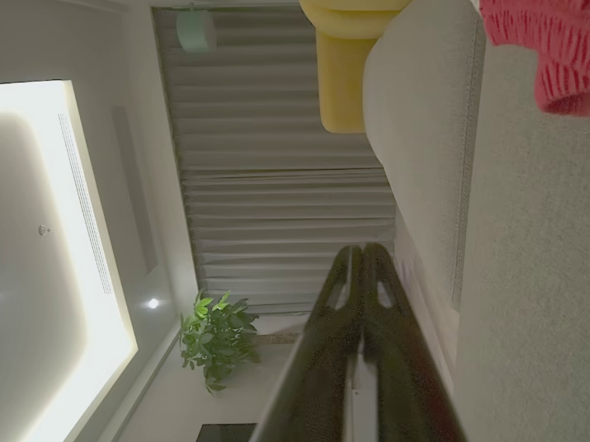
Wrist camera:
depth check: the point at [292, 147] vs the point at [529, 263], which is farther
point at [292, 147]

Estimate how far from the lens the point at [157, 322] is. Give it in m. Digits only.
3.83

Distance between the point at [529, 263] and the point at [300, 85] please
Give it in m. Digits only.
3.53

How far is the point at [236, 266] from me, looking through this camera? Give it in m. Digits only.
4.18

How far away from the viewer does the point at [300, 85] sit? Give it in m. Digits only.
3.56

Where along the depth axis is the point at [173, 362], counting from the camera? Give it in m. Digits only.
3.75

Find the real distance, not the image one, between the point at [157, 322] and the point at [173, 362]. Give it in m. Digits only.
0.38

